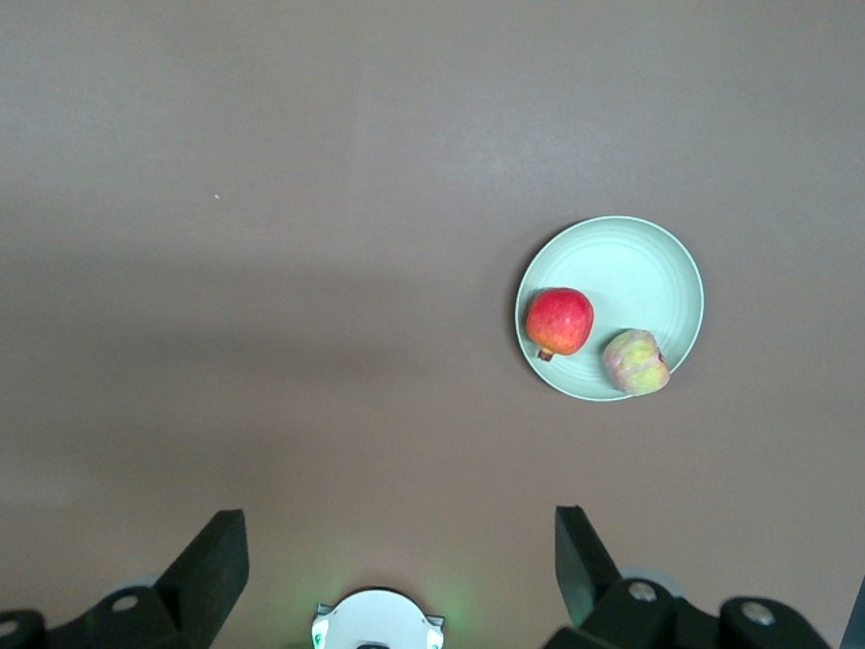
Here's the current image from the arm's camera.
What two moves in the plane perpendicular to the gripper's axis would put the TCP in line with the fruit seen at (560, 318)?
Right 15.0 centimetres, then up 2.1 centimetres
Along the line the hand is pointing, how far ahead of the fingertips does the fruit seen at (560, 318) lie?
40.9 centimetres
